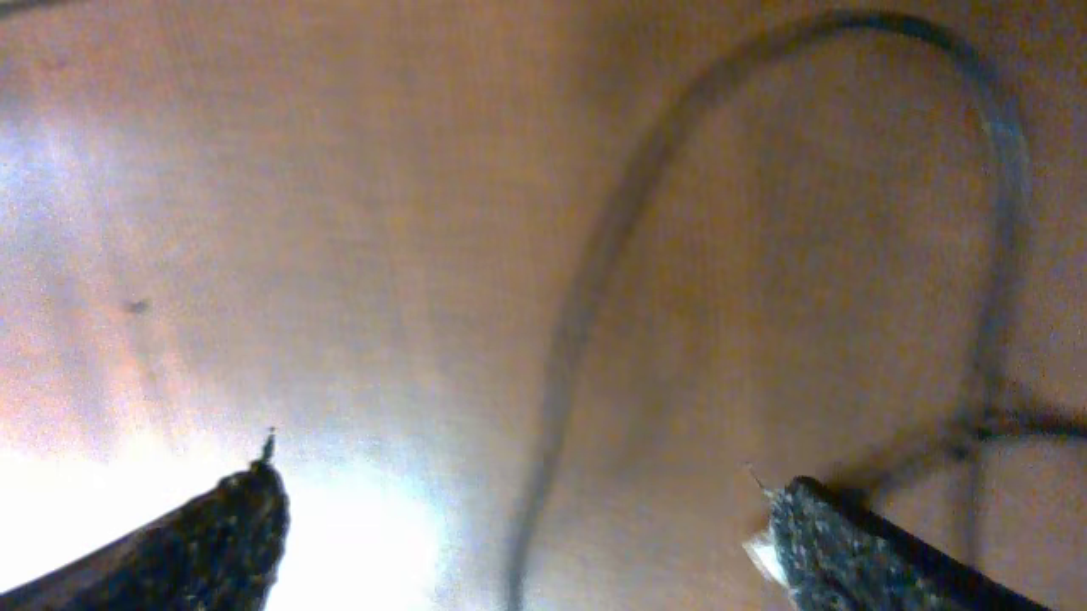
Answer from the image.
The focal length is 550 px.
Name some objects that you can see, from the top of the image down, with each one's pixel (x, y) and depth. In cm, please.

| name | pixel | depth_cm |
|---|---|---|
| black cable | [622, 211] | 15.0 |
| black cable | [1036, 420] | 14.7 |

